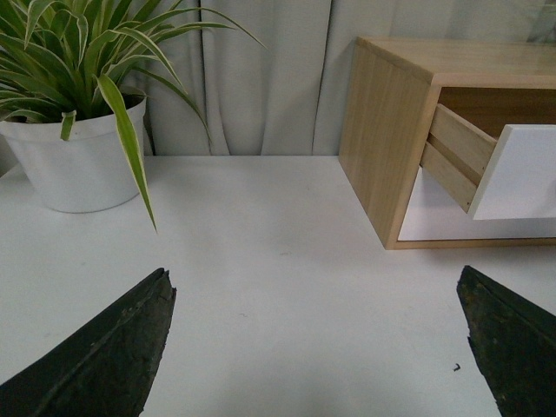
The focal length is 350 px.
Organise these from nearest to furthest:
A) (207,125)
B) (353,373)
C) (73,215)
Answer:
(353,373) < (73,215) < (207,125)

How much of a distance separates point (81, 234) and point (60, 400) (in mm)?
429

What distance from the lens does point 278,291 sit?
364 mm

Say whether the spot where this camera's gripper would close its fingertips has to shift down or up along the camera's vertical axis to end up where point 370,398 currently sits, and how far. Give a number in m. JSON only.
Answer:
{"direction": "down", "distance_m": 0.126}

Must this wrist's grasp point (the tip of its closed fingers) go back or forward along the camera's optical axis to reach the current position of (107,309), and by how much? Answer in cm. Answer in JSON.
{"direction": "back", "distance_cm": 2.4}

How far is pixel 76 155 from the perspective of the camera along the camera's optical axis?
1.319 ft

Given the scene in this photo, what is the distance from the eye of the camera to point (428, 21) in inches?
20.93

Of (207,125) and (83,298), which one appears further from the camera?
(207,125)

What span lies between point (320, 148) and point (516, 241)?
34.0 centimetres

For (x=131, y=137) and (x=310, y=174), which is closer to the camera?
(x=131, y=137)

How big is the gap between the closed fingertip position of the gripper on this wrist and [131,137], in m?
0.205

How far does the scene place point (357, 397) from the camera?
0.886ft

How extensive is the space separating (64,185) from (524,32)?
72.4cm

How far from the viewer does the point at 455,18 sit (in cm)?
53.4

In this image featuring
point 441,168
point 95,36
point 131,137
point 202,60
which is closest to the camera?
point 131,137

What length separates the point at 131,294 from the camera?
0.274 ft

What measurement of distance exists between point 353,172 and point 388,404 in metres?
0.359

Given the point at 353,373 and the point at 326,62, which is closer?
the point at 353,373

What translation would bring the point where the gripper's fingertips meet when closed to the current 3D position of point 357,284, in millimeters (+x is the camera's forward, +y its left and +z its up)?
(276, -77, -59)

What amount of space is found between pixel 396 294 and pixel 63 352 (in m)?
0.348

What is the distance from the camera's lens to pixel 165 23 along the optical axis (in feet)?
1.535

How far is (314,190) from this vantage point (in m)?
0.549

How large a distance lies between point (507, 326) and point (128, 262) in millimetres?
384

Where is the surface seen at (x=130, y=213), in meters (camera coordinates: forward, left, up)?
(0.476, 0.202, 0.000)

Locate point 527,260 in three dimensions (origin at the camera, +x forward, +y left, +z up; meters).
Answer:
(0.420, -0.306, -0.057)

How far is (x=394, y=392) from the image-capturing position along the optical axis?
27.5 centimetres

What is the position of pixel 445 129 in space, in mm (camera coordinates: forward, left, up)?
(317, -154, 78)
